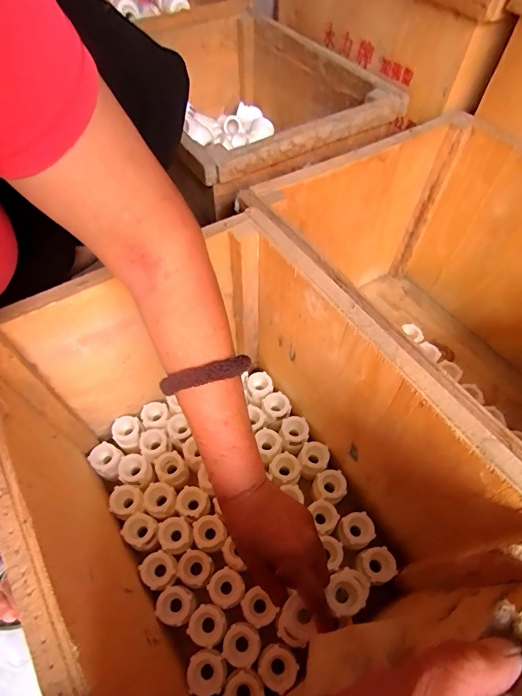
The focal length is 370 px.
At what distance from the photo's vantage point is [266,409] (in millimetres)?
497

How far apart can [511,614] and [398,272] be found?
2.080 feet

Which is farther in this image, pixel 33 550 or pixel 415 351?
pixel 415 351

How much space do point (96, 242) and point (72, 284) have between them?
3.52 inches

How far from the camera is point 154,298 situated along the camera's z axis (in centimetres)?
28.7

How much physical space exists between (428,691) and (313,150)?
0.56 m

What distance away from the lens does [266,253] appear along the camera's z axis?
388 millimetres

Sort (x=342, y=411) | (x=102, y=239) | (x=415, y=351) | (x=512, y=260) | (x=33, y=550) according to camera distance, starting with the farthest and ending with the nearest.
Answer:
(x=512, y=260), (x=342, y=411), (x=415, y=351), (x=102, y=239), (x=33, y=550)

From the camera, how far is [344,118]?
0.53 metres

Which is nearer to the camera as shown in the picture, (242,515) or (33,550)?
(33,550)

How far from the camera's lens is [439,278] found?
0.66 m

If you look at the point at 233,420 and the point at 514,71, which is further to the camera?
the point at 514,71

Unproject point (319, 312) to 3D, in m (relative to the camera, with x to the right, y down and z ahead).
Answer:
(0.052, -0.027, 0.349)

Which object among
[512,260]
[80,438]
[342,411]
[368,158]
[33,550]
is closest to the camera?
[33,550]

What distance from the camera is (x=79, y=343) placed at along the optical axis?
36.9 centimetres

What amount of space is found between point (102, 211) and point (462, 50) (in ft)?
1.70

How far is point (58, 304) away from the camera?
0.33 m

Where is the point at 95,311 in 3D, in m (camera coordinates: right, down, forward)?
(-0.159, -0.030, 0.356)

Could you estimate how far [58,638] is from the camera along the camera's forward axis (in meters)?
0.17

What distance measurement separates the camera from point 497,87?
0.52m

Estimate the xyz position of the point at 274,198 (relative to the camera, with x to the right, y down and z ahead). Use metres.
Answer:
(0.013, -0.157, 0.438)

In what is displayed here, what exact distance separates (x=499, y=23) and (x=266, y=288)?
0.41 m

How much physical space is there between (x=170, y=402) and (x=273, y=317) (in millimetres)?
187
